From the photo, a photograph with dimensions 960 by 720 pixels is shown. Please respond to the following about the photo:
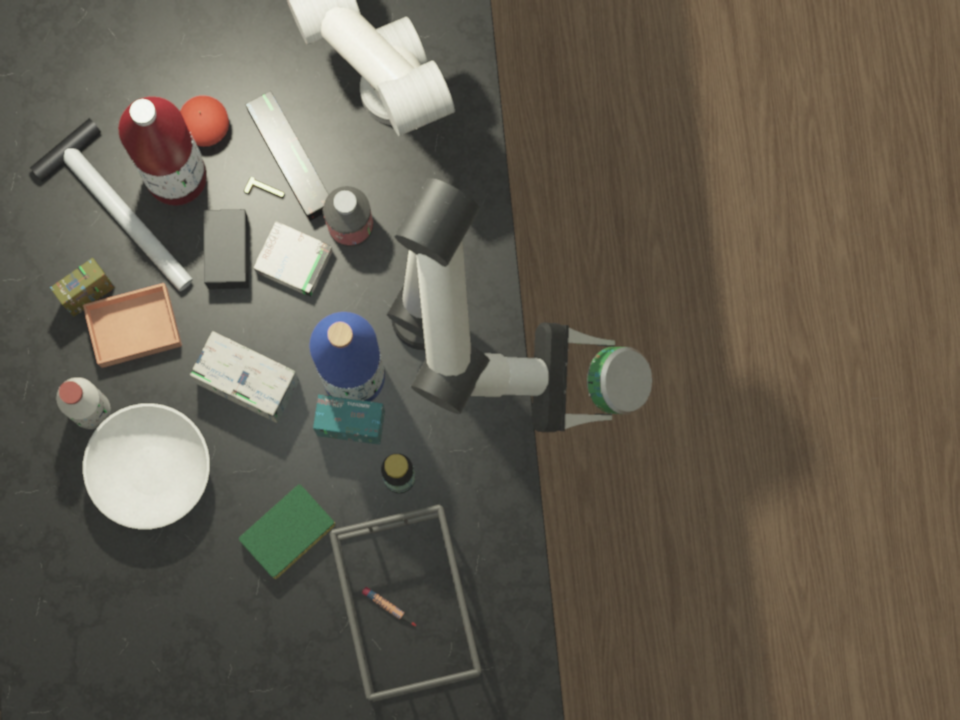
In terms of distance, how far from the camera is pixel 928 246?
12.463 ft

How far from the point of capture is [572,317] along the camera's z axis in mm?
3773

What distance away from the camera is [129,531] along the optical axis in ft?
9.44

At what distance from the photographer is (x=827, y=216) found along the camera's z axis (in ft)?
12.49

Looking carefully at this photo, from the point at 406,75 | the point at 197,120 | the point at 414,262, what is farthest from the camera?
the point at 197,120

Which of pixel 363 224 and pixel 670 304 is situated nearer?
pixel 363 224

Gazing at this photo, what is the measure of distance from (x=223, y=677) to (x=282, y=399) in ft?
1.27

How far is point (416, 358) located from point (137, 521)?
1.463 ft

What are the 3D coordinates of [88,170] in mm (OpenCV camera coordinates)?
(-553, -268, 2943)

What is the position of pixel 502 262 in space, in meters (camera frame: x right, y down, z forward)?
(0.032, -0.138, 2.947)

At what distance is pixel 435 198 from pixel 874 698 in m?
1.74

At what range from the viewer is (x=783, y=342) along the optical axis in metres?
3.77

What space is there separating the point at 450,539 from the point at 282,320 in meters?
0.41

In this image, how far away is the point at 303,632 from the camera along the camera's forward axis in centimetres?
285.3

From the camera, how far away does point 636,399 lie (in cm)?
263.1

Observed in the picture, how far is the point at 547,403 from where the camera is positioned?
2550 mm

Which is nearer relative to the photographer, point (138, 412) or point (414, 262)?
point (414, 262)

